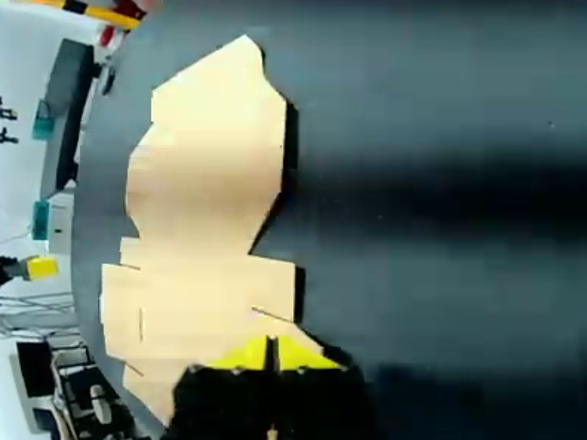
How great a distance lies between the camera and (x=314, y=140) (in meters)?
0.192

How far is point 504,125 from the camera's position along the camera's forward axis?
120mm

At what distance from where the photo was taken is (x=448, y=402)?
124 mm

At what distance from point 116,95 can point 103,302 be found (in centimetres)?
38.9

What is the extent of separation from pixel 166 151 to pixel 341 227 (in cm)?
22.8

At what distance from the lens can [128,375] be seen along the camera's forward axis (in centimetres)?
35.4

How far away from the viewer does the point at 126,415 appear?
2215 millimetres

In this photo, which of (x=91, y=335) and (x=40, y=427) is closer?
(x=91, y=335)

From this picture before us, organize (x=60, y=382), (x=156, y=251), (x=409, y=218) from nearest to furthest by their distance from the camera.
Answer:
(x=409, y=218) < (x=156, y=251) < (x=60, y=382)

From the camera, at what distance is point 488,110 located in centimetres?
12.5

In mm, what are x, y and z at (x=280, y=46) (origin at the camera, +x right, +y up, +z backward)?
(-8, 137, -218)

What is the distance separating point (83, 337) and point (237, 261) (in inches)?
23.60

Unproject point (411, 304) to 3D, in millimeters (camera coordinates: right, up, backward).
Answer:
(60, -42, -146)

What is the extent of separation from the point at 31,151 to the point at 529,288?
10.803ft

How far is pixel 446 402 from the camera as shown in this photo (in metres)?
0.124

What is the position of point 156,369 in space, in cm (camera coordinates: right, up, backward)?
(-15.5, -17.5, -30.5)

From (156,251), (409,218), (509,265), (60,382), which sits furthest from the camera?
(60,382)

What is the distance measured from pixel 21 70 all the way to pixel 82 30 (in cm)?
82.1

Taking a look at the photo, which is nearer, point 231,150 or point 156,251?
point 231,150

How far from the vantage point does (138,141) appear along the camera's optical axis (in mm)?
380

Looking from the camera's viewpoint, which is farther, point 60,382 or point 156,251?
point 60,382

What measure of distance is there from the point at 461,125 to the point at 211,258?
0.205 meters

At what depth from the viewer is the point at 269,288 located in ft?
0.669
